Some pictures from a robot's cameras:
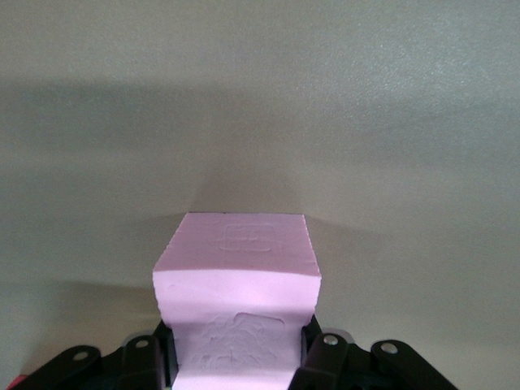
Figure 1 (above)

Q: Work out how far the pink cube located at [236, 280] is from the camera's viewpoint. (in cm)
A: 11.6 centimeters
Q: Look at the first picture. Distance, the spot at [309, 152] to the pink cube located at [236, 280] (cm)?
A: 7.7 centimeters
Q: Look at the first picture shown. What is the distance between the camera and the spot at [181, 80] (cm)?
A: 15.1 centimeters
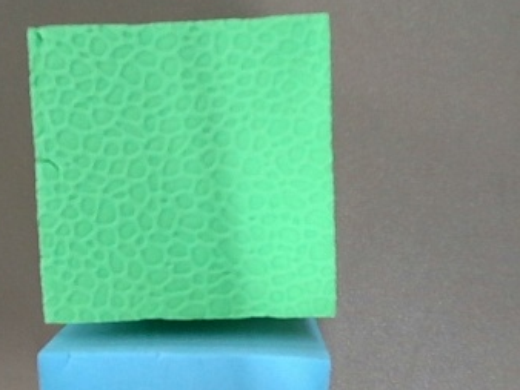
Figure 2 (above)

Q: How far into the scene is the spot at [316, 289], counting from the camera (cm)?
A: 11.8 centimeters
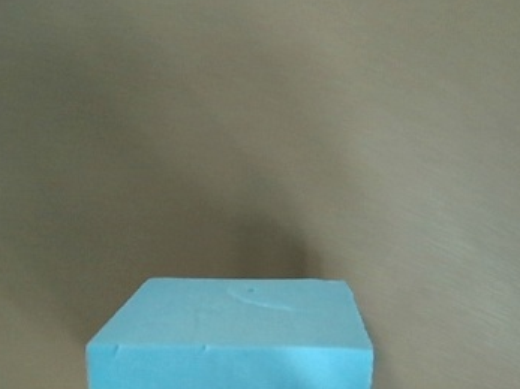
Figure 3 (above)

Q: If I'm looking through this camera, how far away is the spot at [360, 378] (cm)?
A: 11.4 centimeters
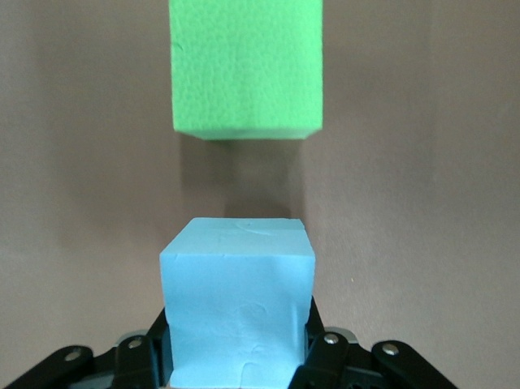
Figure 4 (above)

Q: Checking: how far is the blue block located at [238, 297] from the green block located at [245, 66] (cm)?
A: 8.9 centimeters
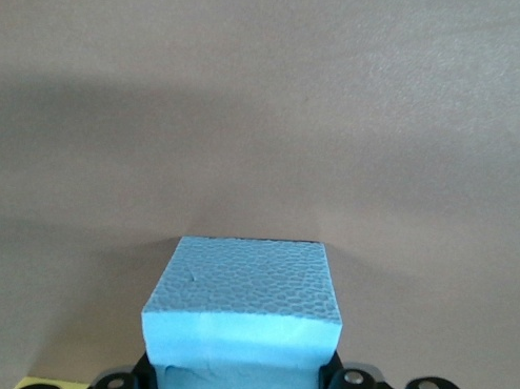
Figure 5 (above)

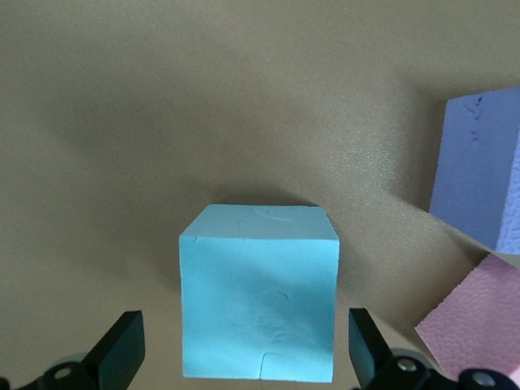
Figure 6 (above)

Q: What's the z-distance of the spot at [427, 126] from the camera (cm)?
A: 17.4 centimeters
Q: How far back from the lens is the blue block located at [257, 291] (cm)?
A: 13.0 centimeters
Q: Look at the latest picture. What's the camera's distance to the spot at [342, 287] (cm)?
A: 19.2 centimeters
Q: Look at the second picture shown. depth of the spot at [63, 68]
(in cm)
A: 11.6 centimeters
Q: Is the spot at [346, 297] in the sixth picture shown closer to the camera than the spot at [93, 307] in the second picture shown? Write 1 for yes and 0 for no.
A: 0
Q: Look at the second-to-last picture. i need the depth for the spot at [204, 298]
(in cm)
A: 12.3 centimeters
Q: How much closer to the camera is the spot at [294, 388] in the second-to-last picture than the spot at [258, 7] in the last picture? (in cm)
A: 4.4 centimeters
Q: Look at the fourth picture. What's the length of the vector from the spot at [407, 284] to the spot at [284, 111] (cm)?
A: 13.8 centimeters
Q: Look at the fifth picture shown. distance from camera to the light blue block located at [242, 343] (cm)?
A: 11.9 centimeters
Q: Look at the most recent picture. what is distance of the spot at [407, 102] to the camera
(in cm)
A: 17.2 centimeters
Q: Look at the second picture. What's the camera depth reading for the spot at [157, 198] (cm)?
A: 11.6 centimeters
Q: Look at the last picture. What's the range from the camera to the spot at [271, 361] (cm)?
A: 13.4 centimeters
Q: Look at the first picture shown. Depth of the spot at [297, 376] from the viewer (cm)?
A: 8.7 centimeters
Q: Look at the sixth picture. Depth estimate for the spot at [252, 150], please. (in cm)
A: 18.0 centimeters
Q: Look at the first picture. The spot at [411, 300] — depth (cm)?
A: 18.8 centimeters
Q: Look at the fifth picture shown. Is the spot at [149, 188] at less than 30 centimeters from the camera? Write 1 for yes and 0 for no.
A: 1
